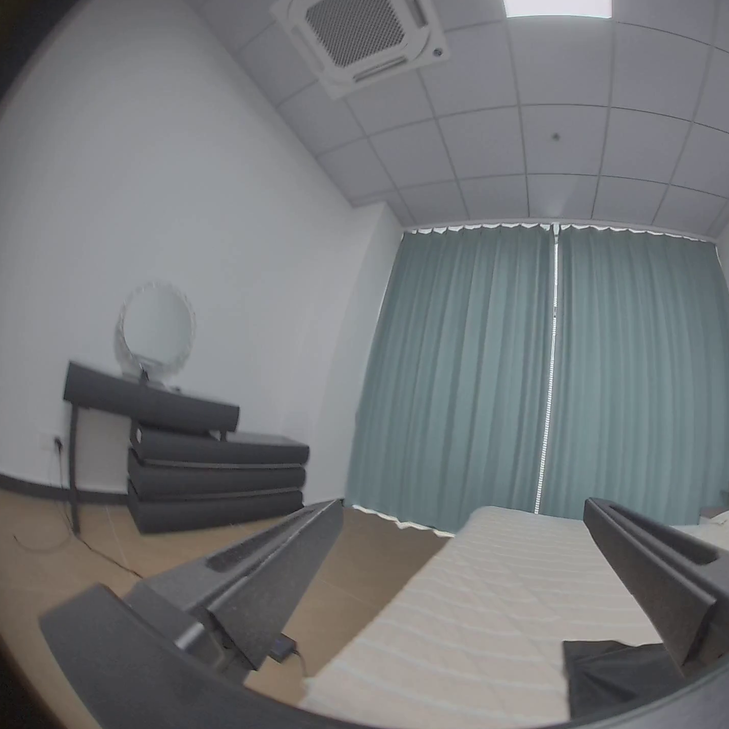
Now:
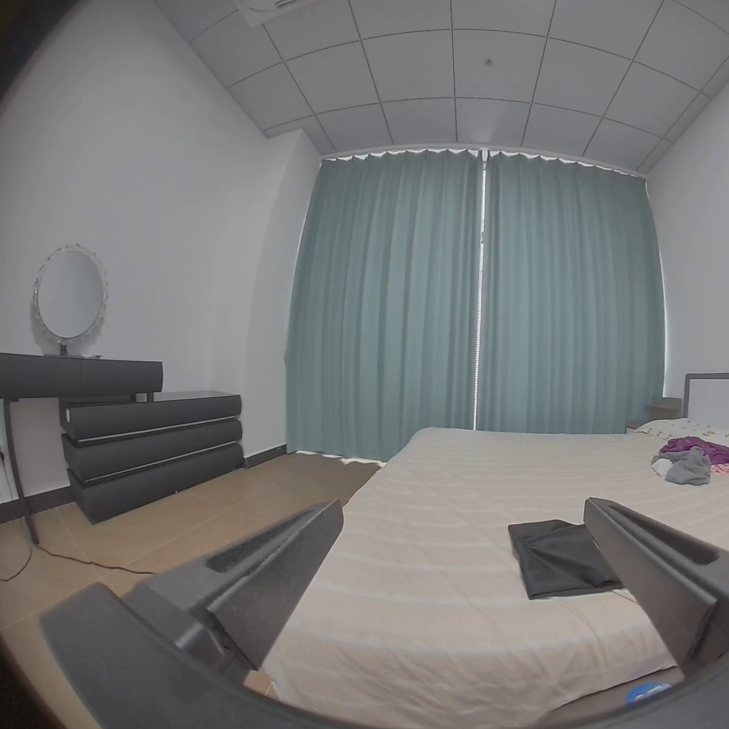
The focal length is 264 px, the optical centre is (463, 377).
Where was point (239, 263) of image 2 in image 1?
[322, 323]
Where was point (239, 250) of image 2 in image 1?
[323, 311]
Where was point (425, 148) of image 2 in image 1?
[499, 223]
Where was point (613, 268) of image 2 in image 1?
[689, 341]
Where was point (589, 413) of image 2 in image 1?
[661, 498]
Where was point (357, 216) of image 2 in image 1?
[435, 287]
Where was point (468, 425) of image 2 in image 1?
[531, 505]
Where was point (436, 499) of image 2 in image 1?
[491, 599]
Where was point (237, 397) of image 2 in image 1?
[306, 448]
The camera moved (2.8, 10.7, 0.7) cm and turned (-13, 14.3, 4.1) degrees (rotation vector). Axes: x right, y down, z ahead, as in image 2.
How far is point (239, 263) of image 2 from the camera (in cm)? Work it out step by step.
Same point in image 1: (322, 323)
Lens distortion: too large to triangulate
Depth: about 156.6 cm
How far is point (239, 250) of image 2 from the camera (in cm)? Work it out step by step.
Same point in image 1: (323, 311)
Lens distortion: too large to triangulate
Depth: about 156.6 cm
